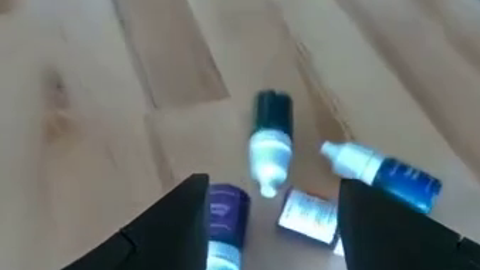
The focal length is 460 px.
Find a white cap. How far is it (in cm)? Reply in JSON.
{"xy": [357, 161], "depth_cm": 18.7}
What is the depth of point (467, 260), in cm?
6.7
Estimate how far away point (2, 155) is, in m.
0.20
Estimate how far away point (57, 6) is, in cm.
27.5
